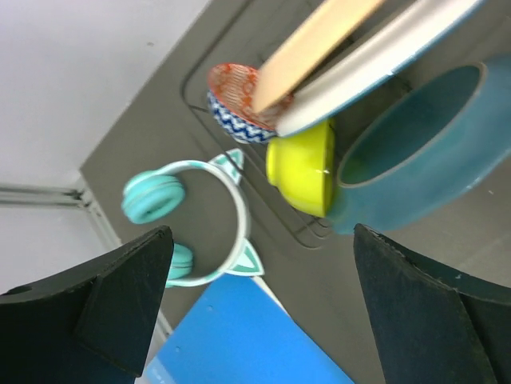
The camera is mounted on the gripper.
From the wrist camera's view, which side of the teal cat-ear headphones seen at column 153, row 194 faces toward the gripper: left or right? right
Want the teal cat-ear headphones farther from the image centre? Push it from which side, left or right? right
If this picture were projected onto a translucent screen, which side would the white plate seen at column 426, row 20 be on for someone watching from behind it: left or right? left
